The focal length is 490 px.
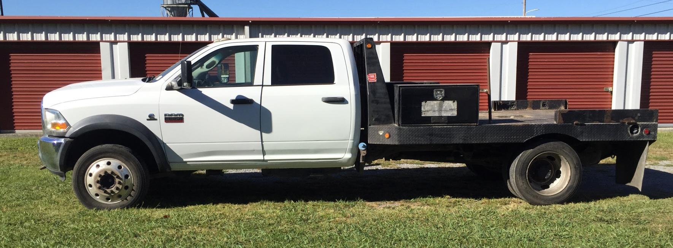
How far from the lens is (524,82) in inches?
539

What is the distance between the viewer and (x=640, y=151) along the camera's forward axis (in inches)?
221

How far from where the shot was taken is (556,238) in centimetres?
429

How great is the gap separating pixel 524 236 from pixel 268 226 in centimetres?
230

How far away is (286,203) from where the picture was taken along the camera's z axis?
554cm

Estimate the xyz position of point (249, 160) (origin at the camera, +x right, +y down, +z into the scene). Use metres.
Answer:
(-0.92, 0.39, 5.29)

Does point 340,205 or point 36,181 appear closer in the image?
point 340,205

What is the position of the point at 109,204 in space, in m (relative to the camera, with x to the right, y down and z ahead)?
(-2.37, 0.85, 5.18)

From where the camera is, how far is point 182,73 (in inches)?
192

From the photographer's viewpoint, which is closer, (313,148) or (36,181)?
(313,148)

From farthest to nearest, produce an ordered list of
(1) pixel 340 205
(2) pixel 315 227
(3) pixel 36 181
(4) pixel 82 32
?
1. (4) pixel 82 32
2. (3) pixel 36 181
3. (1) pixel 340 205
4. (2) pixel 315 227

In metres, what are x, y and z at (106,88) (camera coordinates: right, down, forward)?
(-2.39, -0.37, 5.14)

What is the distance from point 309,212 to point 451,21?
9184 millimetres

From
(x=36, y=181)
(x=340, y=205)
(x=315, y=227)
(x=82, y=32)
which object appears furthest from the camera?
(x=82, y=32)

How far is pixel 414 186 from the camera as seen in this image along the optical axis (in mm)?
6652

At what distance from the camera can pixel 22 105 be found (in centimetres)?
1320

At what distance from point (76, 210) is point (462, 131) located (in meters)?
4.18

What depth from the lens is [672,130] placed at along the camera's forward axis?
13289 millimetres

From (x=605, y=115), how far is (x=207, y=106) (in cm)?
431

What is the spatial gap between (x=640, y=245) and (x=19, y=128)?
14.4m

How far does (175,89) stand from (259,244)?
75.6 inches

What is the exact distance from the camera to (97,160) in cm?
513

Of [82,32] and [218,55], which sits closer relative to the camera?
[218,55]
